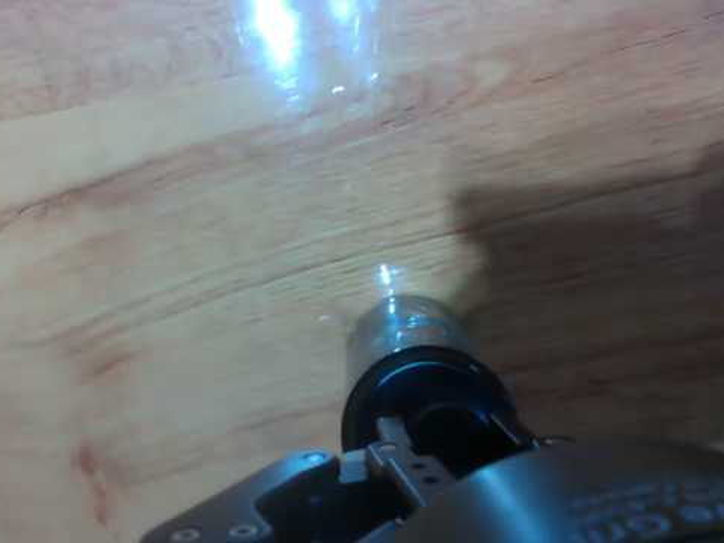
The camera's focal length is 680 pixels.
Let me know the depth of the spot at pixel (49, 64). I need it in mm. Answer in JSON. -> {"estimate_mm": 329}
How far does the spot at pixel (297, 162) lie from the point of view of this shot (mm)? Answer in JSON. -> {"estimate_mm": 339}
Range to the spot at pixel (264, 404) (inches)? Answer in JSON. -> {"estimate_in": 14.6}
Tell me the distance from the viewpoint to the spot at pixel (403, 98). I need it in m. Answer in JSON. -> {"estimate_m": 0.331}
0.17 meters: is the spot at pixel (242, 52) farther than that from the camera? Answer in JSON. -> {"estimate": true}
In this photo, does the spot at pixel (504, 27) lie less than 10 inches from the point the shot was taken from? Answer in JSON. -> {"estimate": false}
